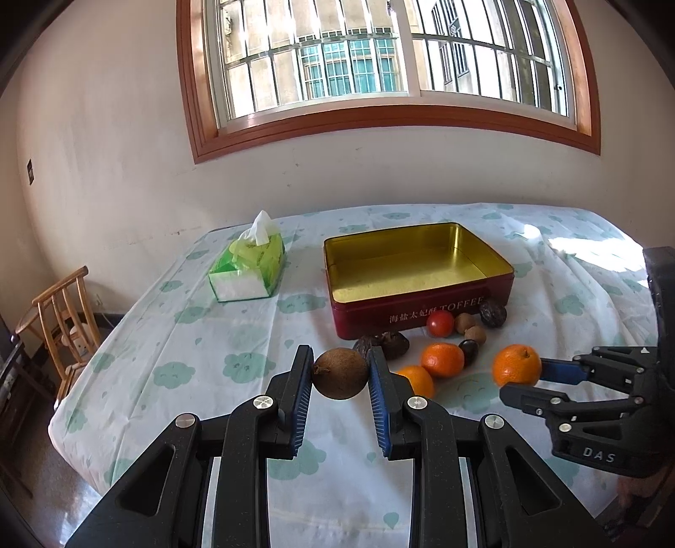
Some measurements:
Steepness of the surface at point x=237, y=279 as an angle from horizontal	82°
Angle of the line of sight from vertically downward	59°
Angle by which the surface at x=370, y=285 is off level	1°
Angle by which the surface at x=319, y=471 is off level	0°
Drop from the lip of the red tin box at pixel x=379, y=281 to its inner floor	4.7 cm
